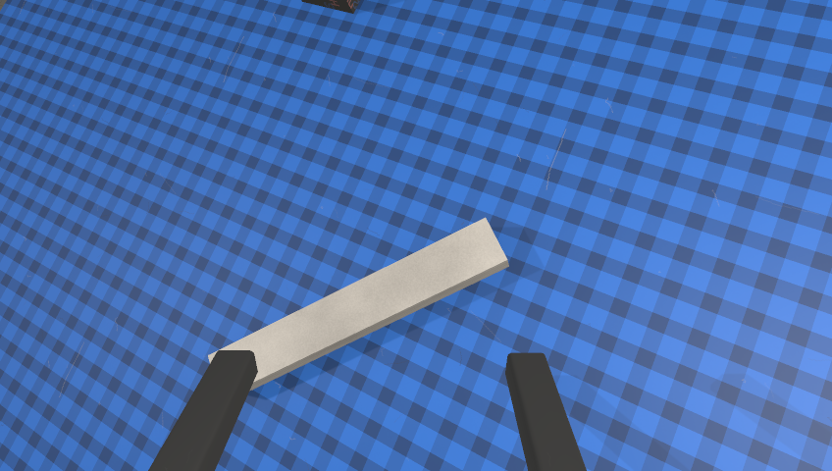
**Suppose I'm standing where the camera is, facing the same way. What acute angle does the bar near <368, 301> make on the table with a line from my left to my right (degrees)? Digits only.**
24

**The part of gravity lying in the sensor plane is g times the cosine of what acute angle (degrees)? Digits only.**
71

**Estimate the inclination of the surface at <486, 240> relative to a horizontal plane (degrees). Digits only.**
0

